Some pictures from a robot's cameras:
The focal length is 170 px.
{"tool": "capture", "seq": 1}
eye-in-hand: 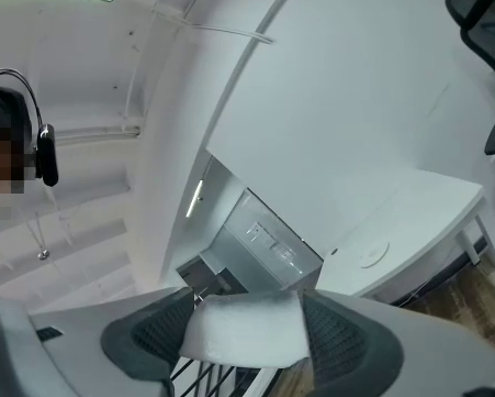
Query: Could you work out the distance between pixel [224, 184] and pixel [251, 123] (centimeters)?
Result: around 288cm
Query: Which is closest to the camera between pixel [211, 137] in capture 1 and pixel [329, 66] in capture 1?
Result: pixel [329, 66] in capture 1
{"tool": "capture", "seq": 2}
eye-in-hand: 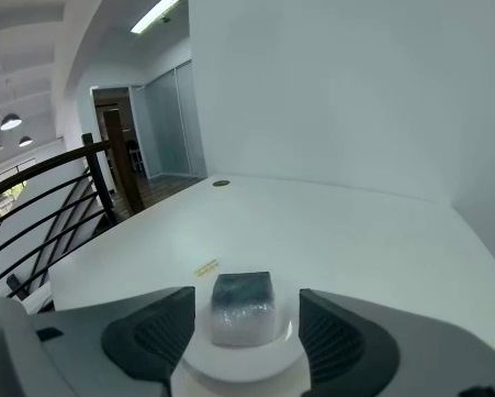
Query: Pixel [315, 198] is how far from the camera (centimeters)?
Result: around 41cm
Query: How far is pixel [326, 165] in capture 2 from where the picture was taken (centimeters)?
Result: around 48cm
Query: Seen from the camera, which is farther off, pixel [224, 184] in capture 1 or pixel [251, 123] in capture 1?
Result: pixel [224, 184] in capture 1
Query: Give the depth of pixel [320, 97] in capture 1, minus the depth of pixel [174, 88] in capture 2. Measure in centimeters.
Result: -219cm
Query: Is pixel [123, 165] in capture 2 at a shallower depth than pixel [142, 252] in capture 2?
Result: no
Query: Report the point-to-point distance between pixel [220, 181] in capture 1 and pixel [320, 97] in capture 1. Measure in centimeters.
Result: around 329cm
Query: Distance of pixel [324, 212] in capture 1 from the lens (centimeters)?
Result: around 111cm
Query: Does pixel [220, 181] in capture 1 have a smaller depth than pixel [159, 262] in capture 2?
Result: no
